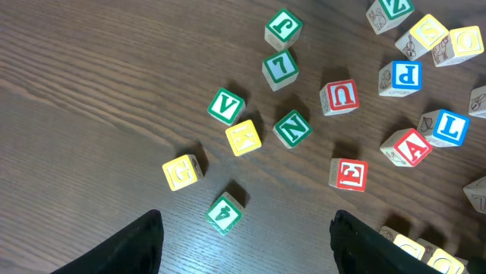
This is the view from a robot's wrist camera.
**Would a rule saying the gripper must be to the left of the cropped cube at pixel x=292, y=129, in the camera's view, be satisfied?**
yes

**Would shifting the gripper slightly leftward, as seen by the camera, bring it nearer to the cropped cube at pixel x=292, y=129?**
no

